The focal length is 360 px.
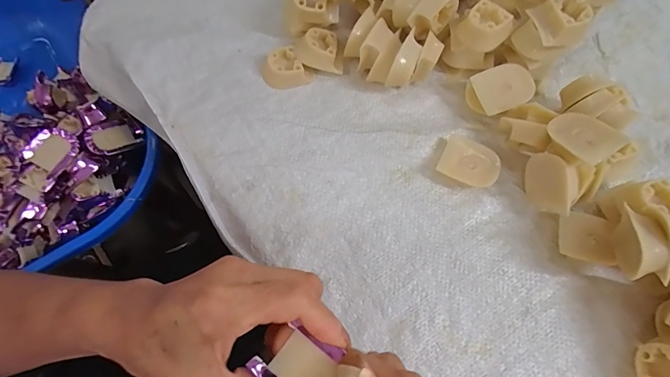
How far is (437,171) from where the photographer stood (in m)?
0.305

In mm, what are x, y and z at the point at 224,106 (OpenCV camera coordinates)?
(-99, -73, 326)

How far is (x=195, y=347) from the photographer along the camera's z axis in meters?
0.177

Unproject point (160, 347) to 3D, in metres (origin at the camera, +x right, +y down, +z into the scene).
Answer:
(-0.087, 0.079, 0.181)

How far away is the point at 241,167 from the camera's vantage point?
308mm

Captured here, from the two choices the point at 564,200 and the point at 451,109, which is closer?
the point at 564,200

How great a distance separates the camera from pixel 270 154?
1.029 ft

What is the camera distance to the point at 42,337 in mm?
202

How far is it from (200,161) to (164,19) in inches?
6.19

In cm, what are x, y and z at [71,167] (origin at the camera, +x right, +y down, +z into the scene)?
(-29.2, -2.4, 40.5)

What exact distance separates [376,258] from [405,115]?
134mm

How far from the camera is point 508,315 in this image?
0.904 feet

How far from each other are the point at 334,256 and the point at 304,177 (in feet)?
0.234

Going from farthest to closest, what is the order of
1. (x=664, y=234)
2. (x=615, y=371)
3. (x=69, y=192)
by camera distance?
(x=69, y=192) → (x=615, y=371) → (x=664, y=234)

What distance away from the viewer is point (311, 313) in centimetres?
17.9

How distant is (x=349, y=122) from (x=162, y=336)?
222 mm

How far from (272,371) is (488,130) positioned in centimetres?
26.4

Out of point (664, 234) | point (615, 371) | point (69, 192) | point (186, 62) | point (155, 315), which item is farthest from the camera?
point (69, 192)

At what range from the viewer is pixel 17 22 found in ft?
2.062

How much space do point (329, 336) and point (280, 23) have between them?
30.3cm

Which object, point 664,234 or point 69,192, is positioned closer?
point 664,234

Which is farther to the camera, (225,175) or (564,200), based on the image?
(225,175)

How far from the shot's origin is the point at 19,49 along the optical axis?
64.1cm
